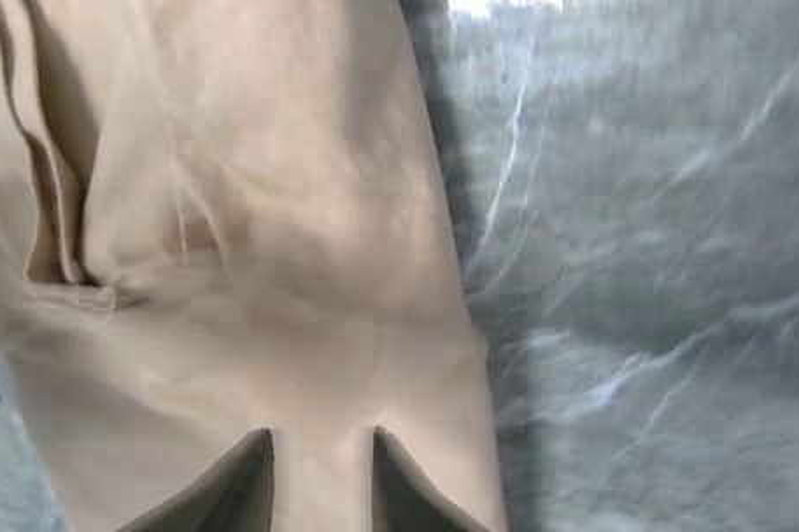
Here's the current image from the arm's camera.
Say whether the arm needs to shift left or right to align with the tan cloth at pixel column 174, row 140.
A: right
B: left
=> B: left
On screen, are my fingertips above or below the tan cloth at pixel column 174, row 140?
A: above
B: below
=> B: below
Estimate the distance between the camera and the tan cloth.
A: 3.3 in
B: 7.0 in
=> B: 7.0 in
